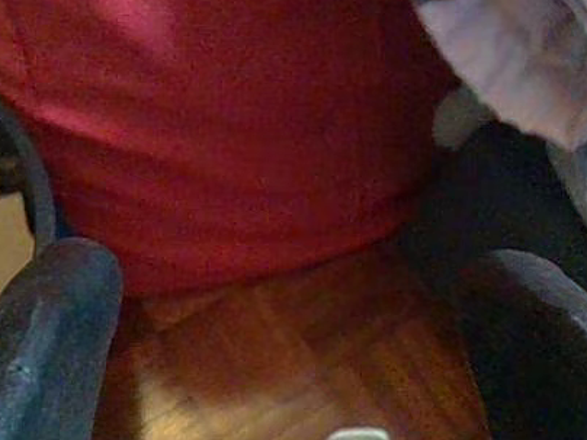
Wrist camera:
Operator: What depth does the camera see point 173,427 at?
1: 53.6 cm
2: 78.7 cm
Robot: 1
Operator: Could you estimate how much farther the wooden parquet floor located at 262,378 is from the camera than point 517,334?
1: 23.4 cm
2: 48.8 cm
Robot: 2
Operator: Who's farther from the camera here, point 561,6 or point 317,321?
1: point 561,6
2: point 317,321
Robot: 2
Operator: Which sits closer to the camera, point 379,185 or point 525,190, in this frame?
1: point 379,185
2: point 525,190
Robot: 2
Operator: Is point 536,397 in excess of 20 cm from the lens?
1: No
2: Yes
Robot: 1
